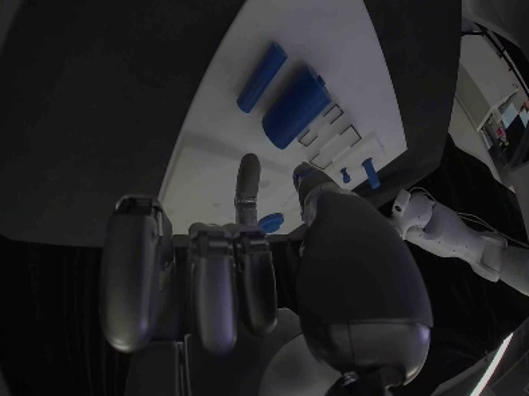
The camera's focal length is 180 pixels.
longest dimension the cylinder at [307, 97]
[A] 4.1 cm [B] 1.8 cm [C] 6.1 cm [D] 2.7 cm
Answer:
C
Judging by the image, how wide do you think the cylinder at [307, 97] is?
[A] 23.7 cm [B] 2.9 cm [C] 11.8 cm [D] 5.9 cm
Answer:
B
